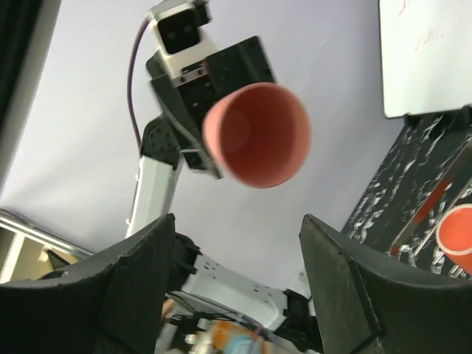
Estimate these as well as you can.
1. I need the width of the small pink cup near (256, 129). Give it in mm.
Approximately 78 millimetres.
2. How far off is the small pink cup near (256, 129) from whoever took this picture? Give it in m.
It's roughly 0.27 metres from the lens.
